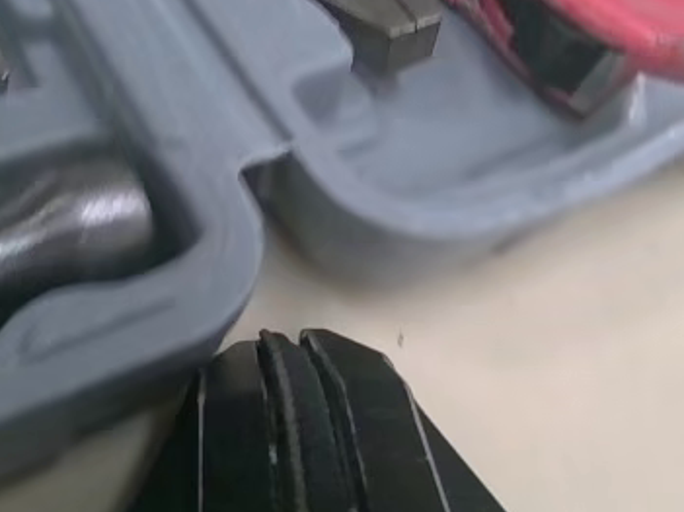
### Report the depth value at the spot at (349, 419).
The camera's distance to the spot at (349, 419) comes out to 0.071 meters.

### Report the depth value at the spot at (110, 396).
The camera's distance to the spot at (110, 396) comes out to 0.074 meters.

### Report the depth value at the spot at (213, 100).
The camera's distance to the spot at (213, 100) comes out to 0.093 meters.

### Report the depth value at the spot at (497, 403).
The camera's distance to the spot at (497, 403) comes out to 0.102 meters.

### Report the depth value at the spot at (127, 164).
The camera's distance to the spot at (127, 164) comes out to 0.086 meters.

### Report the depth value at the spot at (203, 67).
The camera's distance to the spot at (203, 67) comes out to 0.097 meters.

